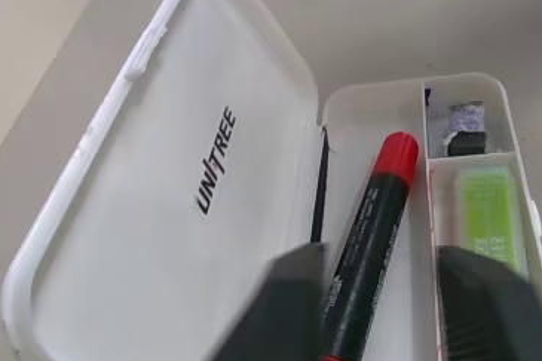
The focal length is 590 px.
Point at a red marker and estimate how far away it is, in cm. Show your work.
Location: (366, 250)
Opposite edges: (341, 256), (386, 269)
Apparent span = √((386 − 341)² + (269 − 256)²) = 47 px
Actual span ≈ 1.8 cm
Depth = focal length × actual span ÷ apparent span = 590 × 1.8 ÷ 47 = 22.6 cm
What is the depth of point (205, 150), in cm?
20.1
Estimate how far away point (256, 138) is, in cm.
23.7
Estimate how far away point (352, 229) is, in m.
0.235
